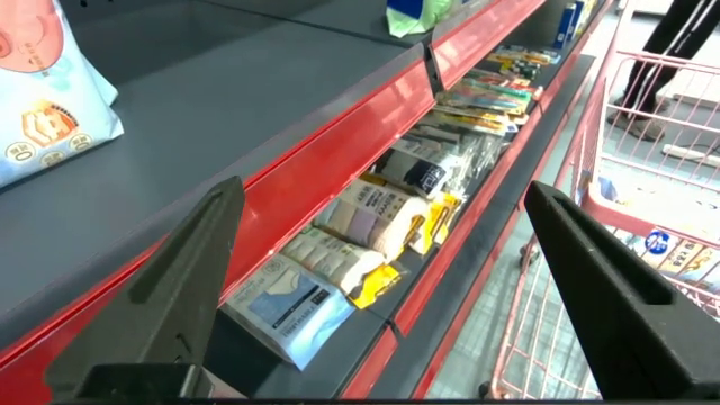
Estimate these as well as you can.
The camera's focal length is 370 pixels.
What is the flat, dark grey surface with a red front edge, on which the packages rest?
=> It is a store shelf.
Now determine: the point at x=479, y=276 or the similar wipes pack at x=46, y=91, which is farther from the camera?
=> the point at x=479, y=276
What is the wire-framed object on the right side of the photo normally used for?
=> It is normally used for carrying goods while shopping.
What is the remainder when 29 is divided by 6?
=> The remainder is 5.
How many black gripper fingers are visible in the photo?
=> Two black gripper fingers are visible.
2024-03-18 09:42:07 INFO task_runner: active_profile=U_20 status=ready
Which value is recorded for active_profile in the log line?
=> U_20
